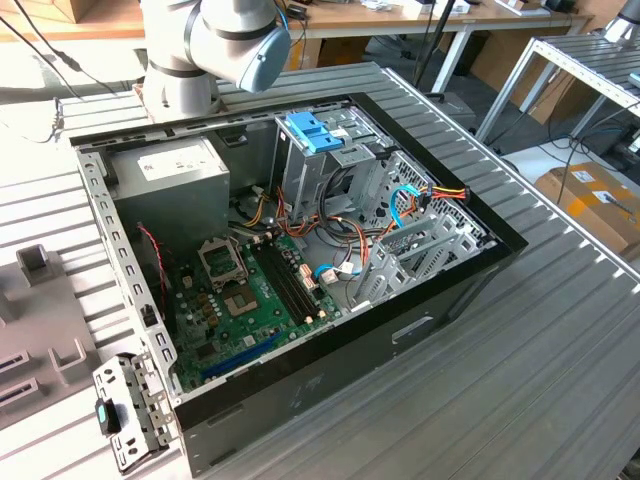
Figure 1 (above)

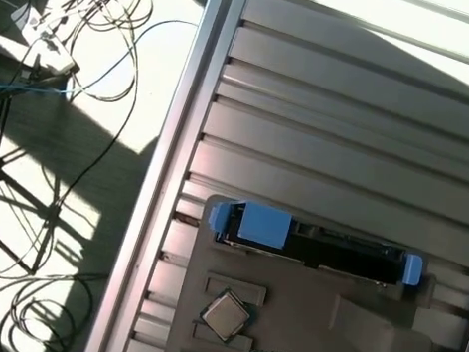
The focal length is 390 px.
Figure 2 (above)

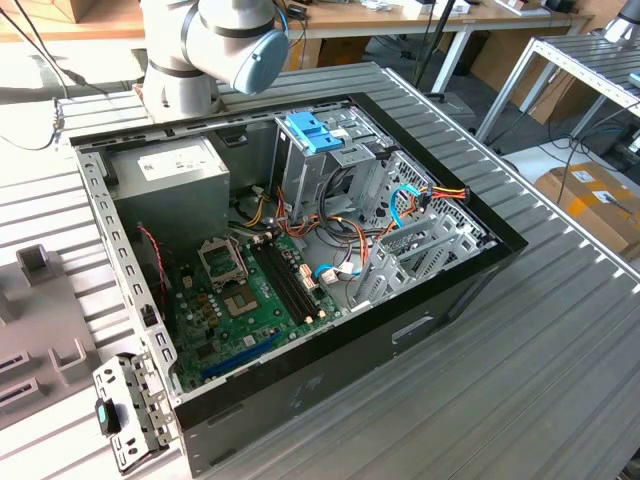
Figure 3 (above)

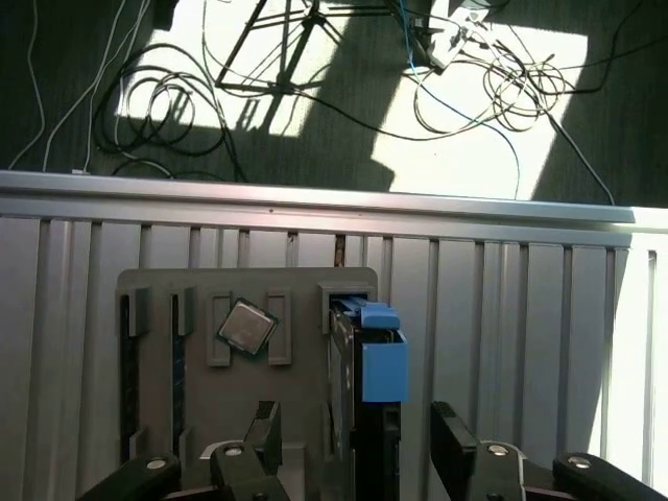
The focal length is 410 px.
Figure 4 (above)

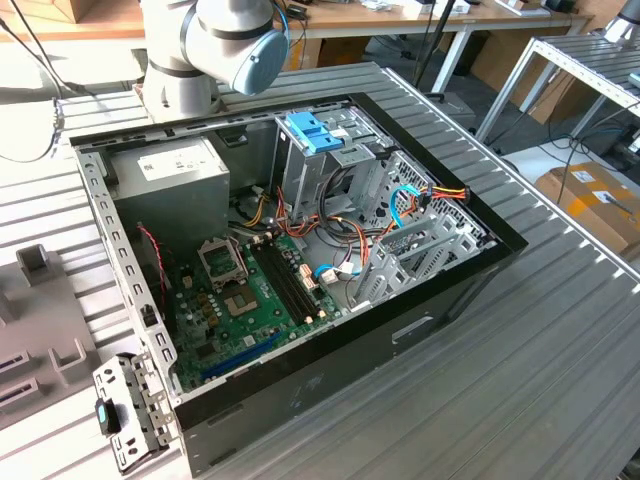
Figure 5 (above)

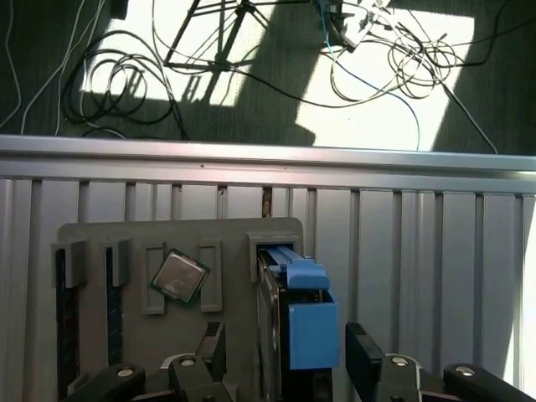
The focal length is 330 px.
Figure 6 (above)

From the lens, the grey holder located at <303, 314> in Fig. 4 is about 332 millimetres away.
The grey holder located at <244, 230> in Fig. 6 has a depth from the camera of 285 millimetres.
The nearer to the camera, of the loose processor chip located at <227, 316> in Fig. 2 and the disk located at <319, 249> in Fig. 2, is the disk.
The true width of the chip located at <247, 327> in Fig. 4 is 36 millimetres.
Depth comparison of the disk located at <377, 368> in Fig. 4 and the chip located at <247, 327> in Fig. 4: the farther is the chip.
